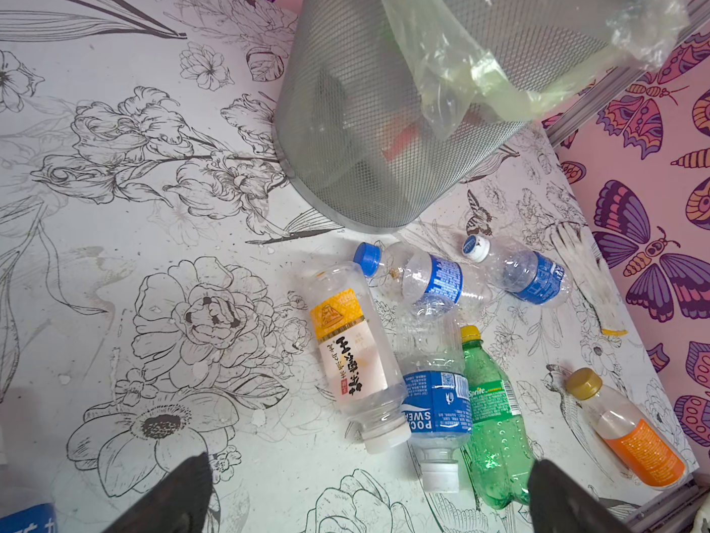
<question>How far must the fingertips go to be at the dark blue label seen at (436, 406)? Tell me briefly.</question>
<answer>The fingertips are 20.3 cm from the dark blue label seen at (436, 406).</answer>
<question>I need to know whether the green bottle seen at (496, 452) is less than 20 cm from the hand's fingertips.</question>
<answer>nope</answer>
<question>Measure how far the white cap seen at (439, 473) is from the gripper's fingertips. Tell me briefly.</question>
<answer>It's 21.2 cm.</answer>
<question>By how much, and which way, is the lime-green label seen at (493, 397) off to the side of the gripper? Tell me briefly.</question>
<answer>Should be 11.6 cm right.</answer>
